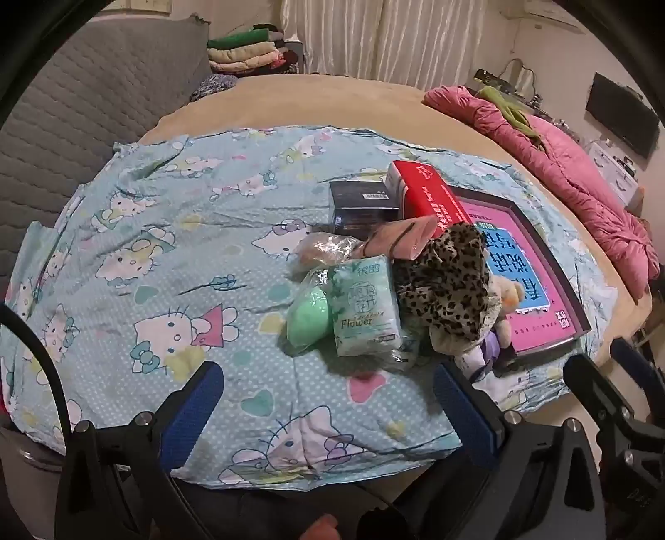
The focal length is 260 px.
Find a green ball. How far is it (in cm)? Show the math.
Location: (310, 321)
Endpoints: (286, 332), (328, 305)
Size in the image = sqrt((328 - 286)^2 + (332 - 305)^2) = 50 px
Real size ≈ 4.3 cm
Distance = focal length * real size / size in the image = 260 * 4.3 / 50 = 22.4 cm
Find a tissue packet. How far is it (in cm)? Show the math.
Location: (361, 293)
Endpoints: (355, 260), (371, 354)
Size in the image = sqrt((371 - 355)^2 + (354 - 260)^2) = 95 px
Real size ≈ 7.7 cm
Distance = focal length * real size / size in the image = 260 * 7.7 / 95 = 21.1 cm
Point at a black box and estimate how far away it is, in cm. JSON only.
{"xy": [361, 205], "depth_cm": 27.3}
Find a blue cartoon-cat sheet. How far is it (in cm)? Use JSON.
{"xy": [160, 271], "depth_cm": 26.5}
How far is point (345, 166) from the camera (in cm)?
45.2
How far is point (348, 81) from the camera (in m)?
1.15
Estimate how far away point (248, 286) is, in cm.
26.5
